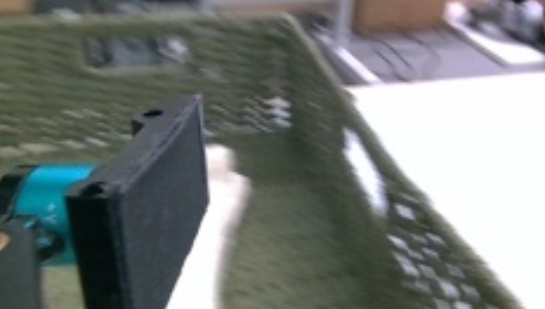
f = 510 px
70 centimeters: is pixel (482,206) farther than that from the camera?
No
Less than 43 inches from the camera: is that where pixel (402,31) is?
No
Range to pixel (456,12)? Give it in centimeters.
277.6 centimeters
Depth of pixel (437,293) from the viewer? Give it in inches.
10.0 inches
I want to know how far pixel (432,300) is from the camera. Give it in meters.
0.258 meters
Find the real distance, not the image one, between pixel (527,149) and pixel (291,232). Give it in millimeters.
276 millimeters
